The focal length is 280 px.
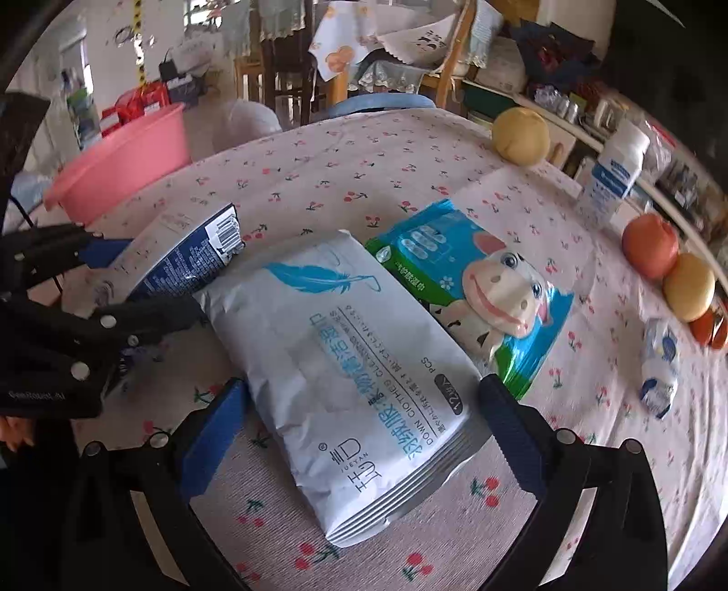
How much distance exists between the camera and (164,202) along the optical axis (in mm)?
189

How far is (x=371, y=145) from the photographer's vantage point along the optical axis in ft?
0.86

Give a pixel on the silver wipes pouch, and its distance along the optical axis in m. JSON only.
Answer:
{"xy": [359, 382], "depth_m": 0.099}

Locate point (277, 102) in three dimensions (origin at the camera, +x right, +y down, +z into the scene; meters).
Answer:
(-0.532, -1.199, 1.314)

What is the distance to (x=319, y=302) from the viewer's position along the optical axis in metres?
0.12

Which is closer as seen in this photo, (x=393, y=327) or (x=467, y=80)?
(x=393, y=327)

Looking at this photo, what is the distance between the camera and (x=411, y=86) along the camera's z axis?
3.479ft

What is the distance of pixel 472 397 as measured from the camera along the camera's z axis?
10.1cm

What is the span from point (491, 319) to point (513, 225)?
128 mm

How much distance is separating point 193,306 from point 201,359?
0.088 ft

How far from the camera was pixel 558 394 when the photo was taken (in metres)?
0.12

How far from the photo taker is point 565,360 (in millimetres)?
133

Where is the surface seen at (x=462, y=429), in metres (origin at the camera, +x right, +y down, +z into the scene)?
(0.037, 0.050, 0.096)

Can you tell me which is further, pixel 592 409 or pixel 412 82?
pixel 412 82

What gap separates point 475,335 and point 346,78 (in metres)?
1.43

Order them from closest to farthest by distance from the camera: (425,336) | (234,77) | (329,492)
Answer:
(329,492), (425,336), (234,77)

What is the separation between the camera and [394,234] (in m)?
0.15

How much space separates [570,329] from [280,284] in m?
0.18
